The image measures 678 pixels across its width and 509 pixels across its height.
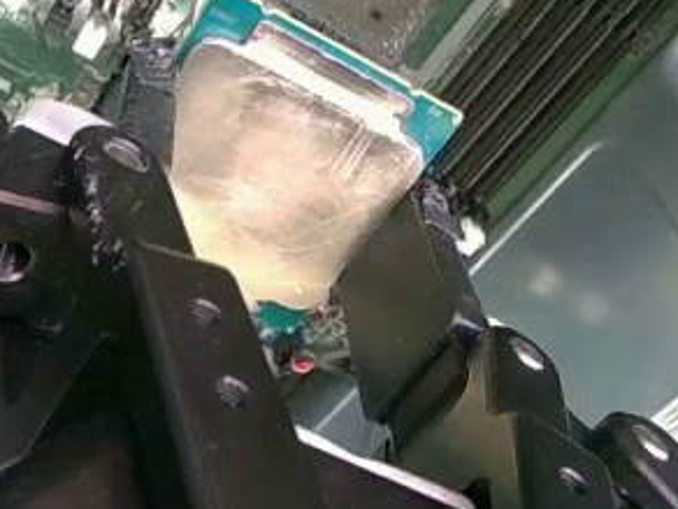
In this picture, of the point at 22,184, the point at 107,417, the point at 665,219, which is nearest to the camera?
the point at 107,417

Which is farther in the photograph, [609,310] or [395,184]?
[609,310]

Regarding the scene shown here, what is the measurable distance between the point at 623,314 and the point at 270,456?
7.80 inches

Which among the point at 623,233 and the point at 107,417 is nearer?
the point at 107,417

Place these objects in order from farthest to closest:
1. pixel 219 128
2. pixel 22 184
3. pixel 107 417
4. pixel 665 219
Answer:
pixel 665 219, pixel 219 128, pixel 22 184, pixel 107 417

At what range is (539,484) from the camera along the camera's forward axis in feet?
0.310

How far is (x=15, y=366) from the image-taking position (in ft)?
0.339

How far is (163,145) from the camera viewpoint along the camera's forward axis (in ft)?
0.399

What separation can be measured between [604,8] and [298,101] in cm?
16.4

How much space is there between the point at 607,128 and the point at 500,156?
33 mm

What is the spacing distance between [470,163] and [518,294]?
1.71 inches

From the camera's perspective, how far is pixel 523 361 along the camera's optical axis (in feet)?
0.403

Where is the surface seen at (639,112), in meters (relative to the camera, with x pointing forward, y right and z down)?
(0.286, 0.088, -0.042)

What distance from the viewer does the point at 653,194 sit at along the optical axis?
26.6cm

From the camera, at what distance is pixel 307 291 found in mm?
161

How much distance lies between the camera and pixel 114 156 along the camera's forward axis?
4.30 inches

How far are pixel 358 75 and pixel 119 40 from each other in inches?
5.45

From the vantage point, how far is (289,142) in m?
0.143

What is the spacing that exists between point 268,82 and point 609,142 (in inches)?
7.08

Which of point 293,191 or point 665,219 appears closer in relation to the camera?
point 293,191

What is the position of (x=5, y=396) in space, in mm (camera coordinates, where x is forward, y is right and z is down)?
(102, -38, 16)

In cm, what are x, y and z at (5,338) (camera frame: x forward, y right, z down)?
(10.5, -3.9, 1.0)

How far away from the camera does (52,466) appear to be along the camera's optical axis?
7.1cm
